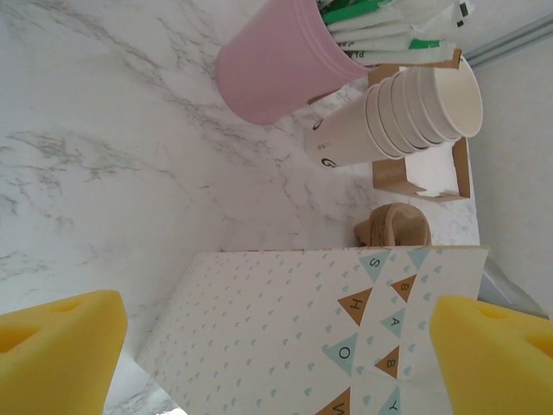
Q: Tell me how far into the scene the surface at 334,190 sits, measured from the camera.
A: Roughly 0.473 m
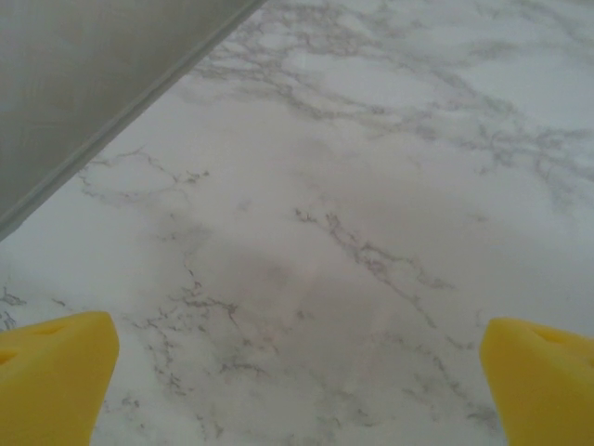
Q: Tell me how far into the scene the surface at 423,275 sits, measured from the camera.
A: Roughly 0.197 m
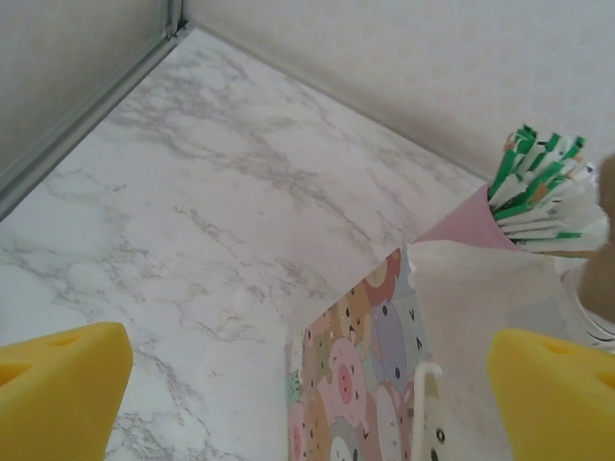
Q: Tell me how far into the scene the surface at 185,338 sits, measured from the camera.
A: Roughly 0.399 m
